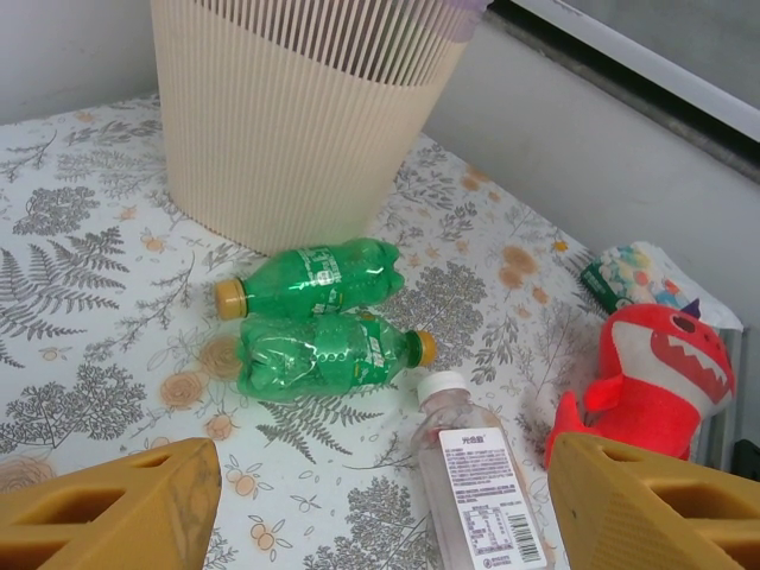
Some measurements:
Turn the picture a quarter turn clockwise: would the white cap @ 443,384 be above or below the red plush shark @ 653,368? Above.
A stop to keep the white cap @ 443,384 from being dragged toward the gripper should go on which side of the white cap @ 443,384, right or left, in the camera's view? Left.
